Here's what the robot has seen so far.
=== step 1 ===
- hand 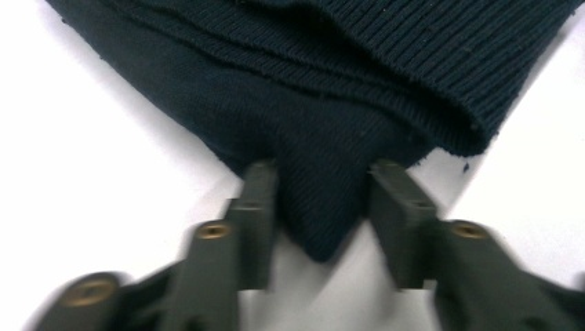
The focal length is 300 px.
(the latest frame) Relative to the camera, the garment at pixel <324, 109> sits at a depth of 8.8 cm.
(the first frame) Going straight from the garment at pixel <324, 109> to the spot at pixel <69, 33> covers 15.6 cm.
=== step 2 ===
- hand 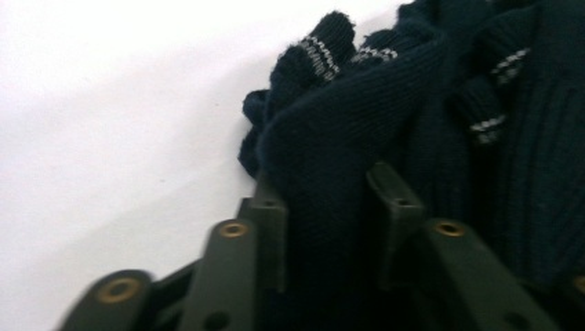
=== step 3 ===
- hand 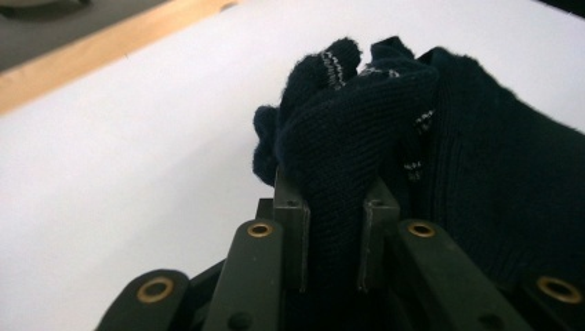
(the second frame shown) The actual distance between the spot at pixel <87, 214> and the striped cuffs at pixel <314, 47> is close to 9.2 cm.
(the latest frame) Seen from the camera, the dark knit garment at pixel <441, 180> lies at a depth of 10.3 cm.
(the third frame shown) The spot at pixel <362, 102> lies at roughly 8.5 cm from the camera.
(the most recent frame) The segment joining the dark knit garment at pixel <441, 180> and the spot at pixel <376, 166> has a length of 3.0 cm.
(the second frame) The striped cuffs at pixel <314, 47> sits 9.2 cm from the camera.
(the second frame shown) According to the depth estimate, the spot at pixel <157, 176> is 10.8 cm from the camera.
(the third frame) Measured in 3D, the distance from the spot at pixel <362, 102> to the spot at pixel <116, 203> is 20.1 cm.
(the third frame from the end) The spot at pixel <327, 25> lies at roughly 8.9 cm from the camera.
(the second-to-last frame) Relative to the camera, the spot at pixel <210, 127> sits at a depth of 12.0 cm.
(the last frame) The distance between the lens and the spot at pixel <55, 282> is 18.7 cm.
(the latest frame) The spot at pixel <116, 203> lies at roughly 21.5 cm from the camera.
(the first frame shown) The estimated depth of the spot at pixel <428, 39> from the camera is 8.2 cm.
